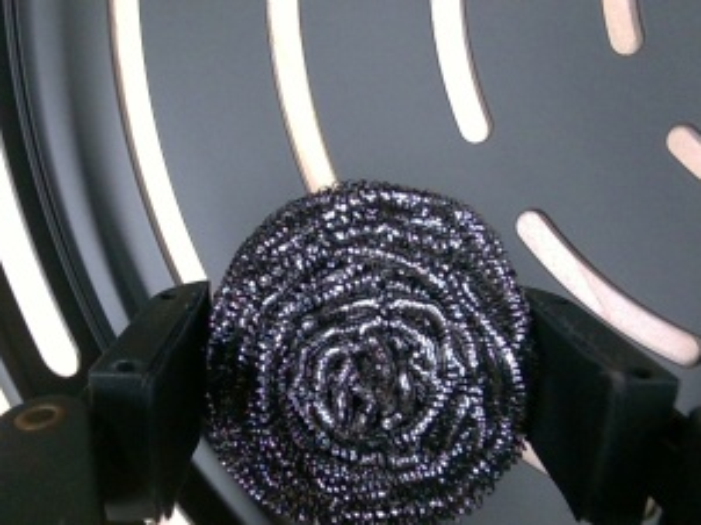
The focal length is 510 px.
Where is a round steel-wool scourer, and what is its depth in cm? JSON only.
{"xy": [370, 344], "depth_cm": 6.5}
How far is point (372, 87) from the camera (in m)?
0.127
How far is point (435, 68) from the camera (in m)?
0.125
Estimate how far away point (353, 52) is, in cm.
12.6
